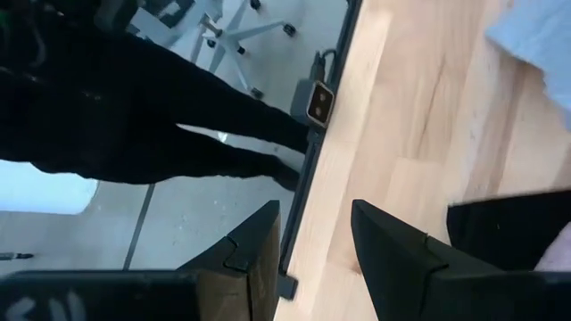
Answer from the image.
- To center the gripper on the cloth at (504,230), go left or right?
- Right
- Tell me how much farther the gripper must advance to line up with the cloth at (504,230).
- About 10.1 cm
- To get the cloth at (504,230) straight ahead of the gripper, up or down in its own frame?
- Down
